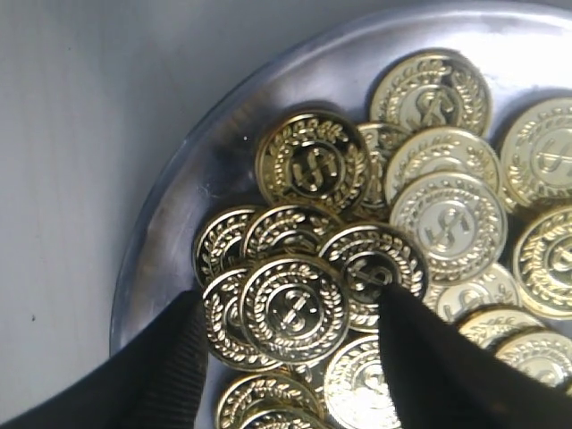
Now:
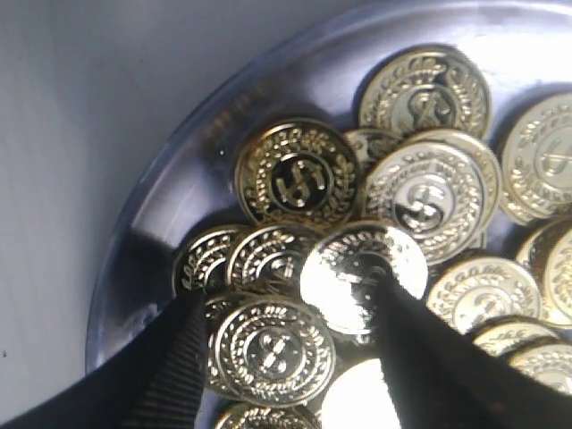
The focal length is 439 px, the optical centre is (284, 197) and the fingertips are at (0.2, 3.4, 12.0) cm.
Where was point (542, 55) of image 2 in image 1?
[538, 62]
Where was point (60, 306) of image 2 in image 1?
[88, 277]
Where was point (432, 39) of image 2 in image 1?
[438, 44]
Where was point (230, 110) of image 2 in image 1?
[253, 100]
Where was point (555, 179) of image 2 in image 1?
[549, 176]
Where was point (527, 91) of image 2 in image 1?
[525, 95]
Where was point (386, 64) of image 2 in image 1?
[396, 65]
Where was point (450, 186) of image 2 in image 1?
[452, 181]
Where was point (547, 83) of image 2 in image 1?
[543, 88]
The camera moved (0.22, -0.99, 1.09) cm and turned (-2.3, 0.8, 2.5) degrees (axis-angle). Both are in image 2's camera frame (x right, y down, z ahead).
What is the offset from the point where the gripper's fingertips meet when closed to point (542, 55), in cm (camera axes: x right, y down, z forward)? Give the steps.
Same point in image 1: (538, 62)
Lens distortion: small
Without the rotation = (538, 62) rotated by (2.3, -0.8, -2.5) degrees = (527, 33)
Parallax in y = 33 - 55 = -22 px
Pixels from centre = 33 - 197 = -164 px
Depth = (focal length * move down - pixels from centre * move ahead) / parallax = (439 * (-0.99) - (-164) * 1.09) / (-22) = (-434.61 - (-178.76)) / (-22) = -255.85 / (-22) = 11.6 cm
Right of the camera = (x - centre x) * depth / focal length = (542 - 284) * 11.6 / 439 = 6.8 cm
Down from the camera = (y - centre y) * depth / focal length = (55 - 197) * 11.6 / 439 = -3.8 cm
Offset = (right, down, depth) - fingertips = (6.8, -3.8, 11.6) - (0.2, 3.4, 12.0) = (6.6, -7.2, -0.4) cm
Between the fingers? no
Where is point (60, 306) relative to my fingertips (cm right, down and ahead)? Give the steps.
Same point in image 1: (88, 277)
Lens distortion: small
Without the rotation = (88, 277) rotated by (2.3, -0.8, -2.5) degrees = (85, 268)
Parallax in y = 268 - 306 = -38 px
Pixels from centre = 268 - 197 = 71 px
Depth = (focal length * move down - pixels from centre * move ahead) / parallax = (439 * (-0.99) - 71 * 1.09) / (-38) = (-434.61 - 77.39) / (-38) = -512 / (-38) = 13.5 cm
Right of the camera = (x - centre x) * depth / focal length = (60 - 284) * 13.5 / 439 = -6.9 cm
Down from the camera = (y - centre y) * depth / focal length = (306 - 197) * 13.5 / 439 = 3.4 cm
Offset = (right, down, depth) - fingertips = (-6.9, 3.4, 13.5) - (0.2, 3.4, 12.0) = (-7.1, 0.0, 1.5) cm
Between the fingers? no
